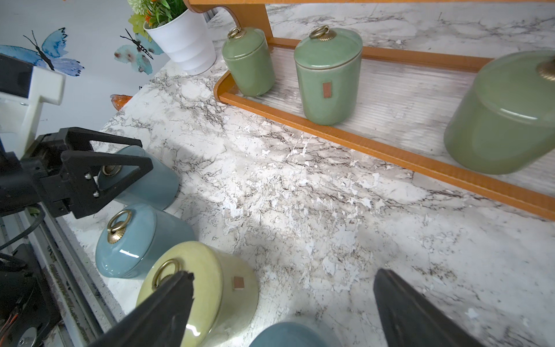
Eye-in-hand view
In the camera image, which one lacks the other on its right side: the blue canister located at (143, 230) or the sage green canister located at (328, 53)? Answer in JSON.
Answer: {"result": "the sage green canister"}
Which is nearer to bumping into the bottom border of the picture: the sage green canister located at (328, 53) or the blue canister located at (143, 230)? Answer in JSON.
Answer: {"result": "the blue canister"}
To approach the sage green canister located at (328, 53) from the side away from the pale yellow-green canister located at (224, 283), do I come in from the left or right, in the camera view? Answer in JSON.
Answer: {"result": "right"}
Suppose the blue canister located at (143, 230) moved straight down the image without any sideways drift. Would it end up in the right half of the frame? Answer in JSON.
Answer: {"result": "no"}
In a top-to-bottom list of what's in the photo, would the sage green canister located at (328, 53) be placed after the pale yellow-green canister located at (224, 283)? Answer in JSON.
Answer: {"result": "no"}
